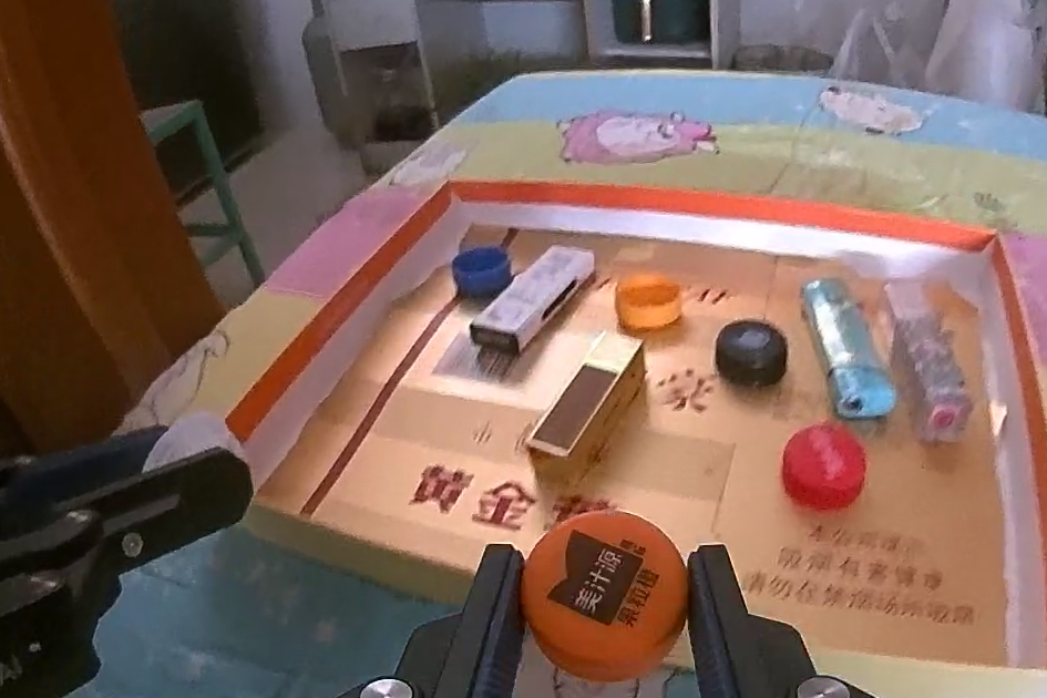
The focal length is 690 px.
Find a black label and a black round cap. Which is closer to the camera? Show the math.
Black label: pixel (596, 571), depth ≈ 11.5 cm
Black round cap: pixel (749, 346), depth ≈ 26.8 cm
Comparison: 11.5 < 26.8
Closer: black label
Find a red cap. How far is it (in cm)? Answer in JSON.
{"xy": [823, 461], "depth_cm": 22.3}
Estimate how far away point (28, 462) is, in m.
0.127
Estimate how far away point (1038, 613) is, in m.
0.170
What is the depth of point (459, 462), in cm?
25.5
